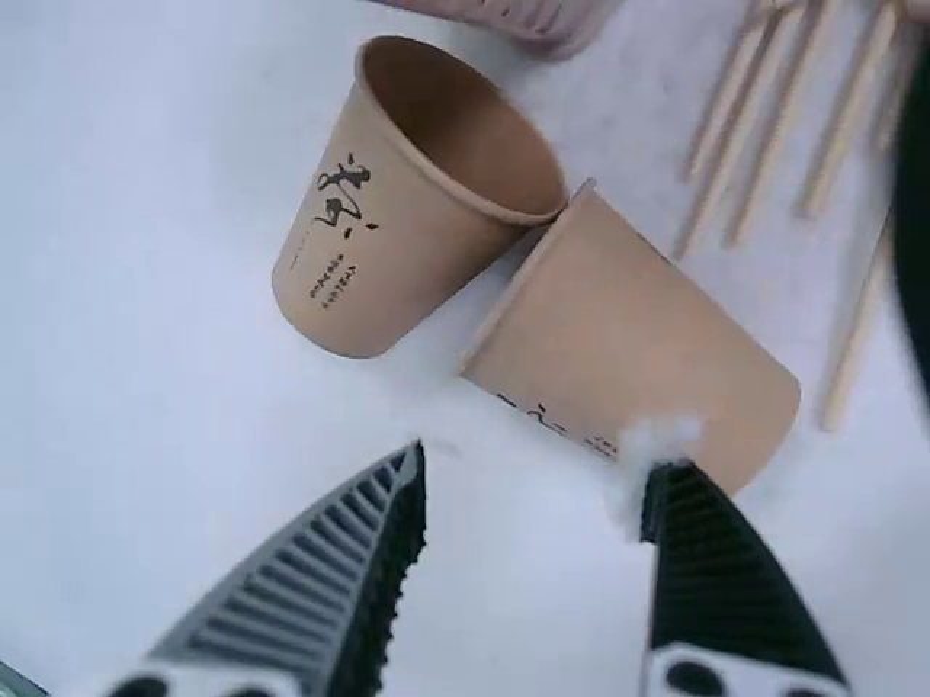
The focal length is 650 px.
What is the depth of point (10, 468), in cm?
40.4
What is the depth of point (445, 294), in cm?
20.9
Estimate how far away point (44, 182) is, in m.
0.321
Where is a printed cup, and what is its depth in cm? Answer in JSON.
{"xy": [385, 241], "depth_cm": 18.4}
